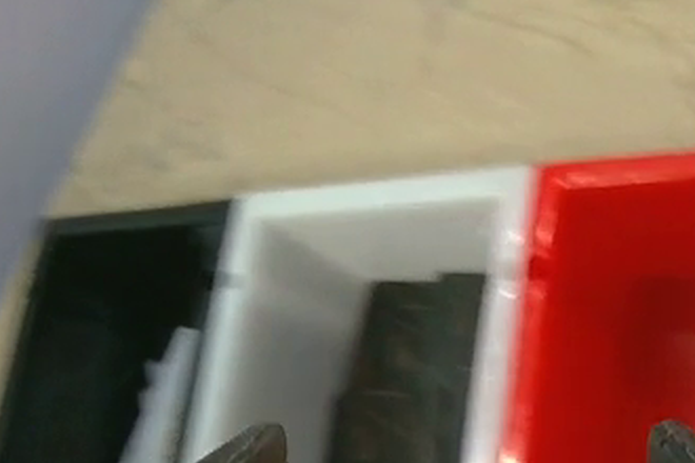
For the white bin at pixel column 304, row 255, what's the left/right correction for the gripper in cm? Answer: left: 6.7
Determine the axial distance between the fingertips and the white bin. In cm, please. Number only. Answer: 16.2
